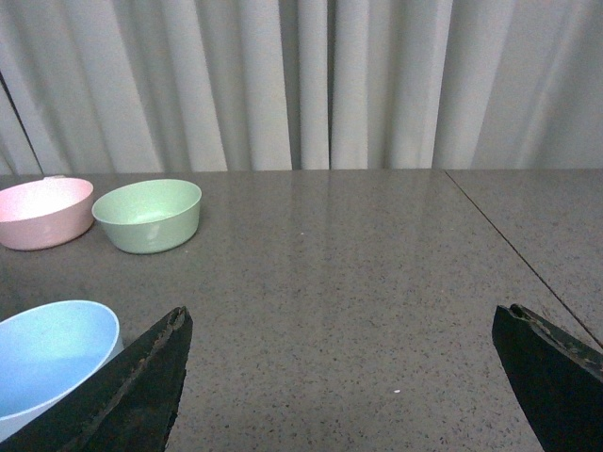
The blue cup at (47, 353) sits 20.9 centimeters from the gripper's fingertips.
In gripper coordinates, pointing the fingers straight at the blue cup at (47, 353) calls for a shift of 16.1 centimeters left and 10.6 centimeters down.
